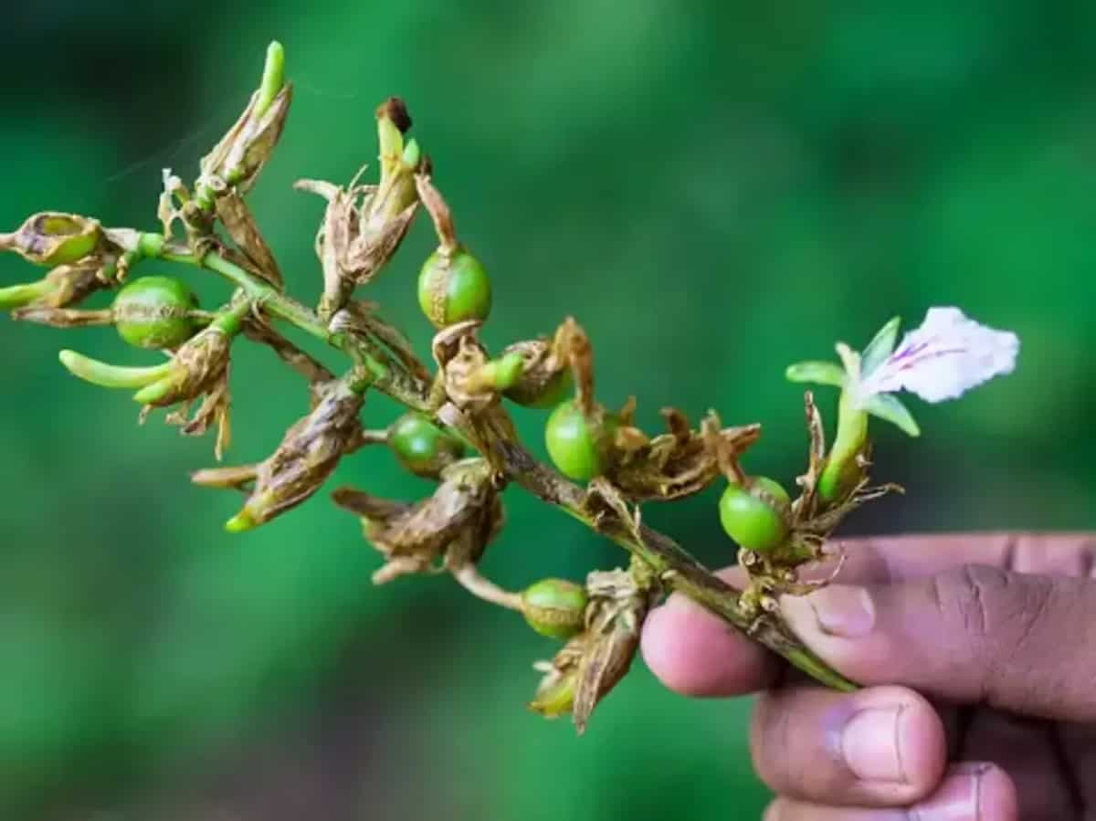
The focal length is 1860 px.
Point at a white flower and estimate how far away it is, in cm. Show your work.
Position in the image: (916, 365)
Endpoints: (789, 378), (1019, 343)
Size in pixels = √((1019 - 789)² + (378 - 343)²) = 233 px
Actual size ≈ 3.0 cm
Depth = focal length · actual size / size in pixels = 1860 · 3.0 / 233 = 23.9 cm
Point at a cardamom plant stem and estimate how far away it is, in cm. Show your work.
Position in the image: (528, 469)
Endpoints: (144, 239), (851, 689)
Size in pixels = √((851 - 144)² + (689 - 239)²) = 838 px
Actual size ≈ 11.2 cm
Depth = focal length · actual size / size in pixels = 1860 · 11.2 / 838 = 24.9 cm
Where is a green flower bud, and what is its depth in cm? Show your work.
Position in the image: (247, 136)
Endpoints: (208, 208), (283, 50)
Size in pixels = √((283 - 208)² + (208 - 50)²) = 175 px
Actual size ≈ 2.2 cm
Depth = focal length · actual size / size in pixels = 1860 · 2.2 / 175 = 23.4 cm
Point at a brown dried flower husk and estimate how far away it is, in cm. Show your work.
Position in the image: (433, 523)
Endpoints: (367, 538), (500, 503)
Size in pixels = √((500 - 367)² + (538 - 503)²) = 138 px
Actual size ≈ 2.0 cm
Depth = focal length · actual size / size in pixels = 1860 · 2.0 / 138 = 27.0 cm
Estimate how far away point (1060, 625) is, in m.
0.288
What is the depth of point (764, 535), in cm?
24.2
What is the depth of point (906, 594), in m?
0.296
